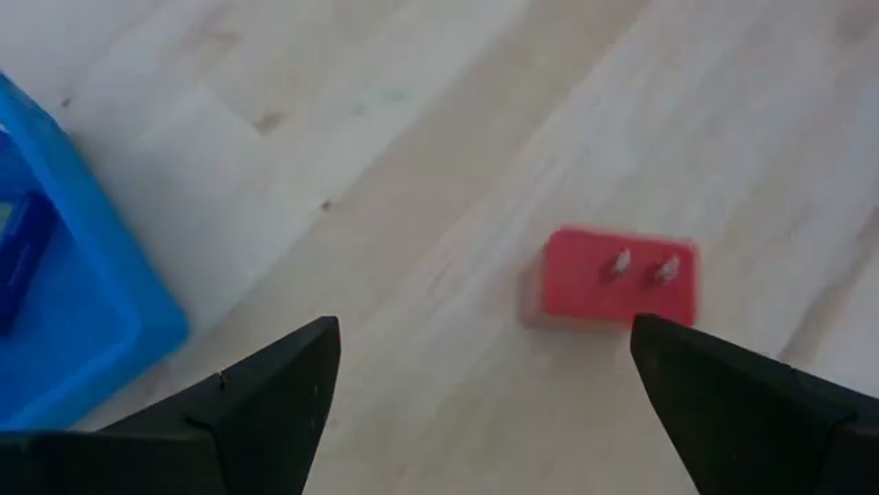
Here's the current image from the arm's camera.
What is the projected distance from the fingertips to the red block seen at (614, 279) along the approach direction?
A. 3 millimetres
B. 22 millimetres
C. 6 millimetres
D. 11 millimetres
B
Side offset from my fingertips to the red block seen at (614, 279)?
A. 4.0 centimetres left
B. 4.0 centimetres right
B
